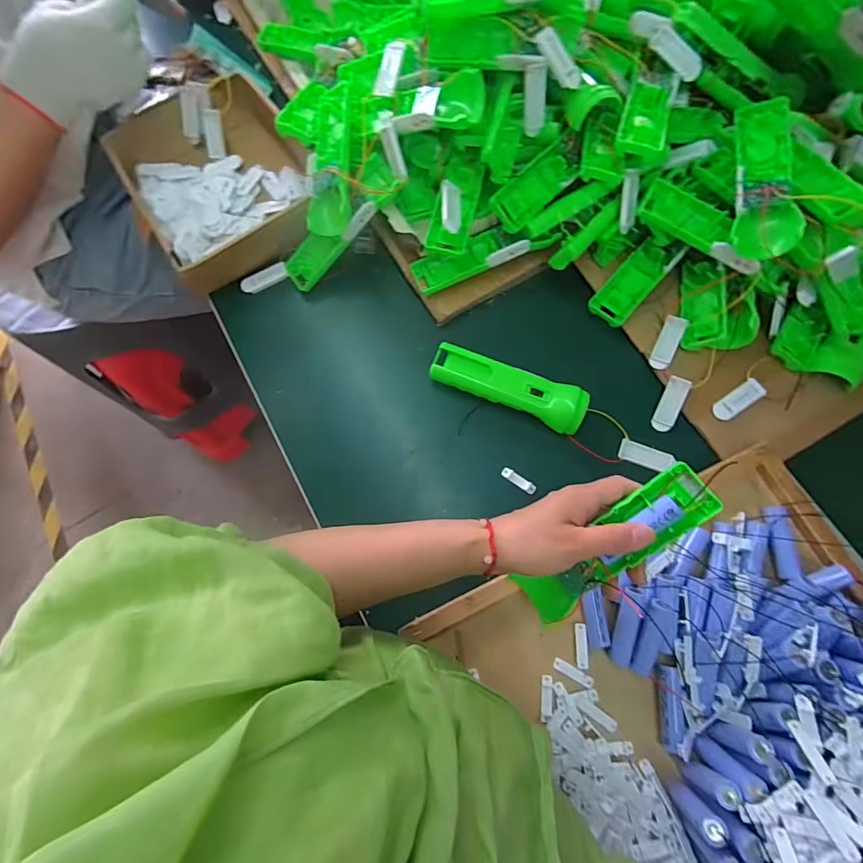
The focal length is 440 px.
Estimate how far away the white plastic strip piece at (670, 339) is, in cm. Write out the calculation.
Edge pixels: (679, 316), (655, 370)
True size ≈ 6.2 cm
Size in the image = √((679 - 655)² + (370 - 316)²) = 59 px
Depth = focal length × true size / size in the image = 440 × 6.2 / 59 = 46.2 cm
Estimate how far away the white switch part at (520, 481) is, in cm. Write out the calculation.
Edge pixels: (502, 469), (535, 492)
True size ≈ 4.2 cm
Size in the image = √((535 - 502)² + (492 - 469)²) = 40 px
Depth = focal length × true size / size in the image = 440 × 4.2 / 40 = 46.2 cm
